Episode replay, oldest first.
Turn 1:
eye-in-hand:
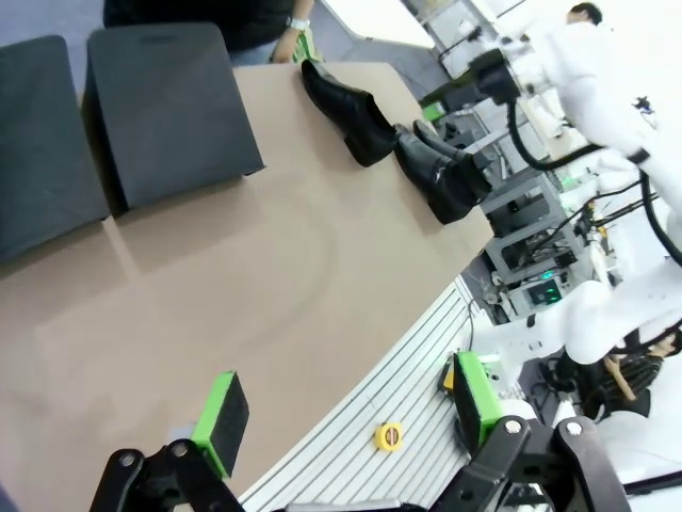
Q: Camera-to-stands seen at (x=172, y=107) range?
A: Looking through the camera, the stands seen at (x=172, y=107) are about 44.1 cm away.
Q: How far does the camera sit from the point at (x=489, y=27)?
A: As far as I can tell, the point at (x=489, y=27) is 334.1 cm from the camera.
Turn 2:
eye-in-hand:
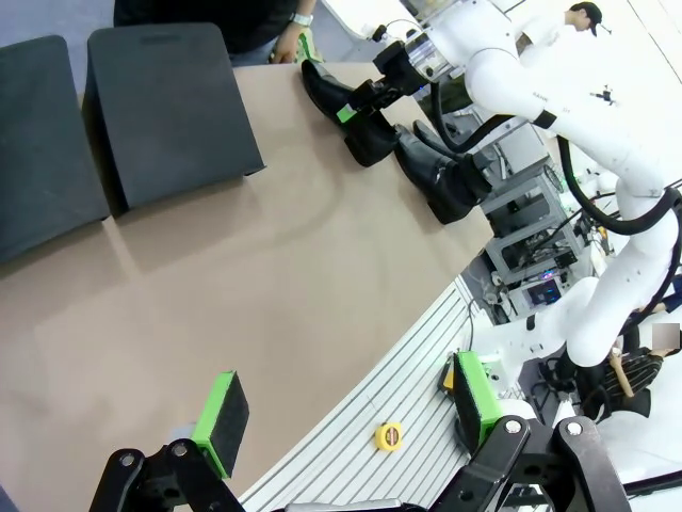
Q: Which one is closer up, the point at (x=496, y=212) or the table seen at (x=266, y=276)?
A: The nearer to the camera, of the point at (x=496, y=212) and the table seen at (x=266, y=276), is the table seen at (x=266, y=276).
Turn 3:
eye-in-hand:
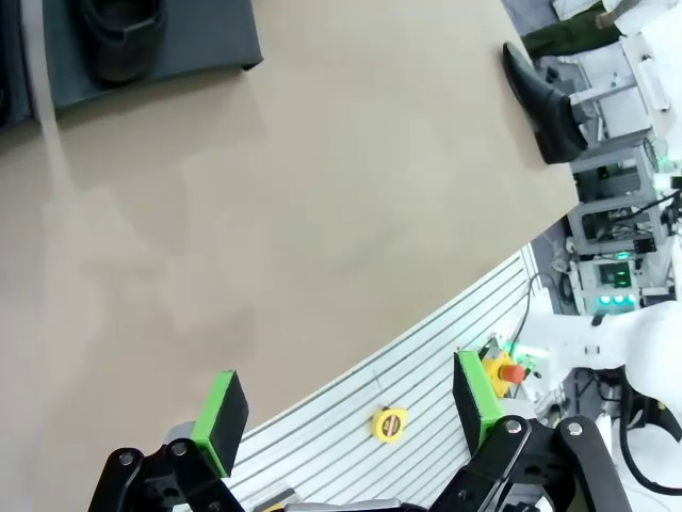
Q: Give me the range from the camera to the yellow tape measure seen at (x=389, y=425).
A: The yellow tape measure seen at (x=389, y=425) sits 62.0 cm from the camera.
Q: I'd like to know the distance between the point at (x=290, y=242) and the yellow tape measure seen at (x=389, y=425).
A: The distance separating the point at (x=290, y=242) and the yellow tape measure seen at (x=389, y=425) is roughly 38.2 cm.
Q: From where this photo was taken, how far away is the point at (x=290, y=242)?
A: The point at (x=290, y=242) is at a depth of 42.5 cm.
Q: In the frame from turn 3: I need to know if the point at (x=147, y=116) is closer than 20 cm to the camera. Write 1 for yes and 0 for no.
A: 0
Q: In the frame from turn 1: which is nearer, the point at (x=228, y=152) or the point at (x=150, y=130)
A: Between the point at (x=228, y=152) and the point at (x=150, y=130), the one closer to the camera is the point at (x=150, y=130).
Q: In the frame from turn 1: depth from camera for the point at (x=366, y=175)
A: The photo places the point at (x=366, y=175) at a depth of 78.2 cm.
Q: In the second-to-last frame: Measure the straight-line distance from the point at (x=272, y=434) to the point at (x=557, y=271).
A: The distance of the point at (x=272, y=434) from the point at (x=557, y=271) is about 276.4 cm.
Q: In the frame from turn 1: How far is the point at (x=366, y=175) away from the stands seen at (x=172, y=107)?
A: Measured point to point, the point at (x=366, y=175) and the stands seen at (x=172, y=107) are 43.5 cm apart.
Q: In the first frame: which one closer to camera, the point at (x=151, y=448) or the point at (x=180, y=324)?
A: Checking the point at (x=151, y=448) against the point at (x=180, y=324), the one with less depth is the point at (x=151, y=448).
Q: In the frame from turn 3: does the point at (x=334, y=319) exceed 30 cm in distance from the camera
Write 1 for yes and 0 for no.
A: 1
